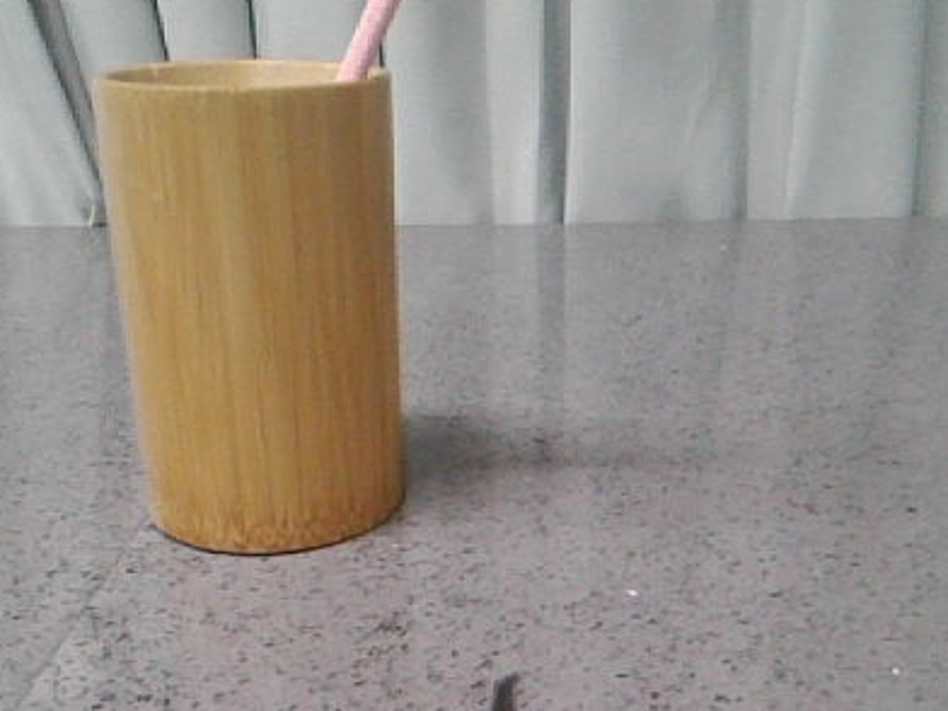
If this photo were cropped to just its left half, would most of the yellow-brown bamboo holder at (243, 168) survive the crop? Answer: Yes.
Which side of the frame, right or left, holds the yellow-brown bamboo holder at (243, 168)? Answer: Left.
